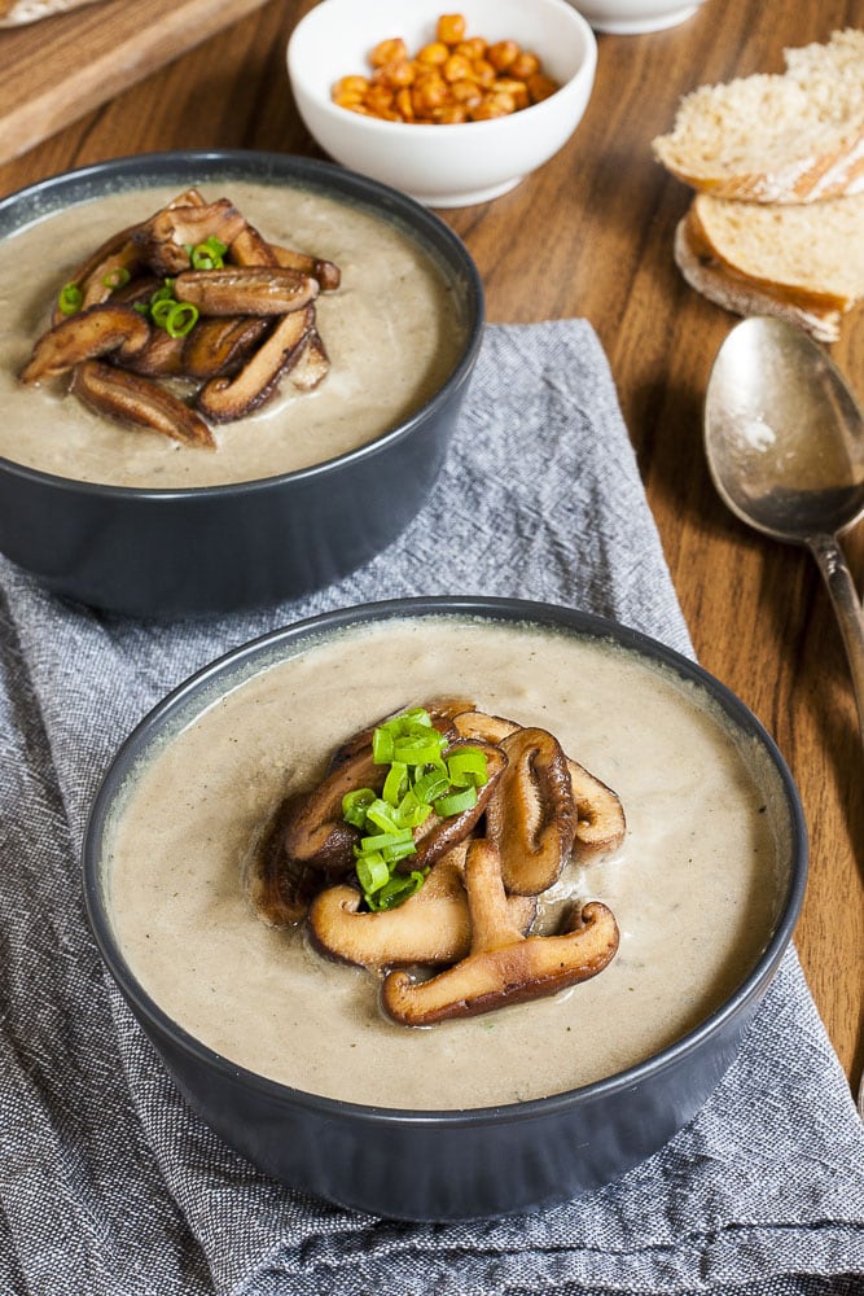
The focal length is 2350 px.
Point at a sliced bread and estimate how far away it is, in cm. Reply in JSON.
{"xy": [745, 288], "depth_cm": 76.4}
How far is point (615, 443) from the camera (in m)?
0.694
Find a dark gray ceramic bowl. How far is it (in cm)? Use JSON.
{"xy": [447, 1138], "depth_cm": 44.2}
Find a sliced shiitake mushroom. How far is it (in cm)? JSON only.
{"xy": [501, 954], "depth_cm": 46.5}
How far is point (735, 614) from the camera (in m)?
0.653
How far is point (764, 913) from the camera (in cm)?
48.7
